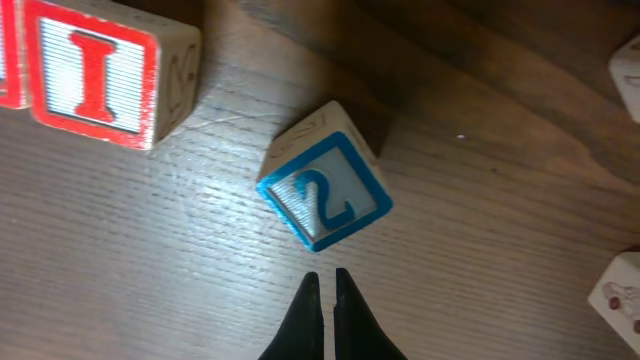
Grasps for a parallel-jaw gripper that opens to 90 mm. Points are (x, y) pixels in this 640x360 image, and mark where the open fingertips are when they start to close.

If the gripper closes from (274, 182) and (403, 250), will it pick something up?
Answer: No

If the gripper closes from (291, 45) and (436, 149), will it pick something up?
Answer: No

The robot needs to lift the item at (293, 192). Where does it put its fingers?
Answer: [[215, 138], [423, 190]]

